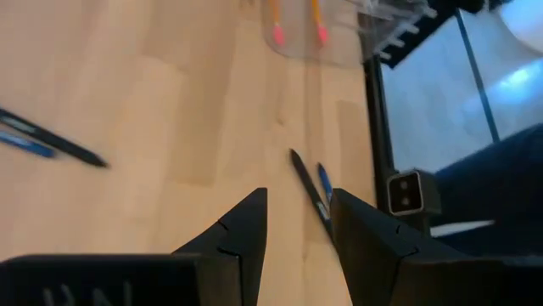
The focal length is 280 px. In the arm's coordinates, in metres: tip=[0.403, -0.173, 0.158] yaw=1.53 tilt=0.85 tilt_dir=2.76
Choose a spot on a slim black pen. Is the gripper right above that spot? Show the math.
Slim black pen: at (10, 119)
Going straight down, the gripper lands at: (222, 248)
Error right in the image ~ -0.182 m
Error up in the image ~ 0.092 m
Image right, in the arm's axes = (cos(yaw), sin(yaw)) = (cos(1.53), sin(1.53)) = (0.041, 0.999)
Image up, in the arm's axes = (-sin(yaw), cos(yaw)) = (-0.999, 0.041)
Move = error right * image right + error up * image up = -0.182 * (0.041, 0.999) + 0.092 * (-0.999, 0.041) = (-0.099, -0.178) m
Target = tip + move = (0.403, -0.173) + (-0.099, -0.178) = (0.304, -0.351) m
Length of the move = sqrt((-0.099)**2 + (-0.178)**2) = 0.204 m
Lined up (within 0.02 m)? 0.204 >= 0.02, so no
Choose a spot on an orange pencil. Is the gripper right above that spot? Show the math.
Orange pencil: at (277, 34)
Going straight down, the gripper lands at: (222, 248)
Error right in the image ~ 0.048 m
Error up in the image ~ 0.270 m
Image right, in the arm's axes = (cos(yaw), sin(yaw)) = (cos(1.53), sin(1.53)) = (0.041, 0.999)
Image up, in the arm's axes = (-sin(yaw), cos(yaw)) = (-0.999, 0.041)
Move = error right * image right + error up * image up = 0.048 * (0.041, 0.999) + 0.270 * (-0.999, 0.041) = (-0.268, 0.059) m
Target = tip + move = (0.403, -0.173) + (-0.268, 0.059) = (0.135, -0.114) m
Length of the move = sqrt((-0.268)**2 + 0.059**2) = 0.274 m
Lined up (within 0.02 m)? 0.274 >= 0.02, so no
